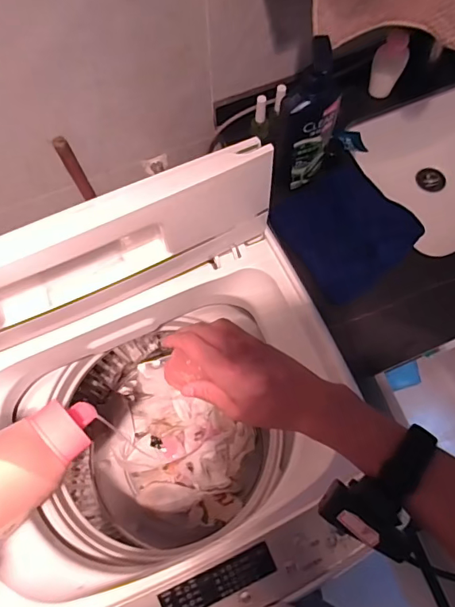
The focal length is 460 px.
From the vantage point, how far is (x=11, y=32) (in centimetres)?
53.7

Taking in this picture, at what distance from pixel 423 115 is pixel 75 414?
82.5 centimetres

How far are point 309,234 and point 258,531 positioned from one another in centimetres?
41.3

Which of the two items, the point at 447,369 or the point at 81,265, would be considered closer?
the point at 81,265

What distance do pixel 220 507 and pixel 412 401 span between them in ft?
2.432

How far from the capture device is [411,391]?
1.425 m

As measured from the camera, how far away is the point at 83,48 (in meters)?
0.602

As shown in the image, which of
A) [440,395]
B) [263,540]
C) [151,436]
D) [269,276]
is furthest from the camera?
[440,395]

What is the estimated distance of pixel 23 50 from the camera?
0.564 meters

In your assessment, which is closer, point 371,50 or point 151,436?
point 371,50

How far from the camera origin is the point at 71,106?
662 mm

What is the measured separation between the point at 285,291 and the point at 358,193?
0.229 metres

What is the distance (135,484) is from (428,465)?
2.551 ft

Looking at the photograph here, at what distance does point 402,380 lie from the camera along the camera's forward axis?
4.063 ft

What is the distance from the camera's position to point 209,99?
749 millimetres

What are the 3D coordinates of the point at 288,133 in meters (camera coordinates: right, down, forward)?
(0.082, -0.230, 0.615)

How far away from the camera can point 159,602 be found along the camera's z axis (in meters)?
0.503

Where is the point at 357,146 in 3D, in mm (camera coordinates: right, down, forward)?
(221, -267, 777)

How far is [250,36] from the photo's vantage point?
67.4 cm

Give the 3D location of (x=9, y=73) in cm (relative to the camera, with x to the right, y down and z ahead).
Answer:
(-27.5, -29.0, 57.5)

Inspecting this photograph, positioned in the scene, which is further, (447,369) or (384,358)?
(447,369)

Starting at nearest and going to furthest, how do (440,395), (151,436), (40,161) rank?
(40,161) → (151,436) → (440,395)

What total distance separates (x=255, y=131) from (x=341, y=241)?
0.251 meters
